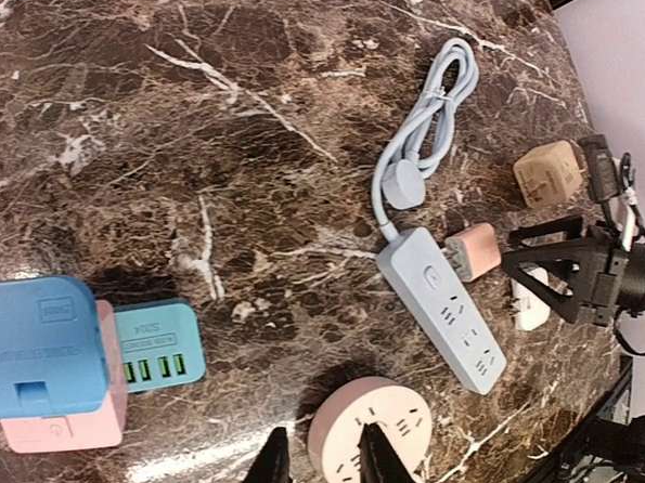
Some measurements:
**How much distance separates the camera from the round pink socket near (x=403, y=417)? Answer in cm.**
Maybe 26.3 cm.

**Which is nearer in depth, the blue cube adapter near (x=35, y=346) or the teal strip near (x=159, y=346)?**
Pretty sure it's the blue cube adapter.

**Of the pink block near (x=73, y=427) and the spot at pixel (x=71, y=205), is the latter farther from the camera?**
yes

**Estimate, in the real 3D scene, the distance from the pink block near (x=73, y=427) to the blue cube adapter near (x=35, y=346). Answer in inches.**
That's roughly 1.8 in.

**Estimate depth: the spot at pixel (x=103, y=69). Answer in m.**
Depth: 0.213 m.

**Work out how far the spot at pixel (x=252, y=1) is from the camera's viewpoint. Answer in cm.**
I'd estimate 26.2 cm.

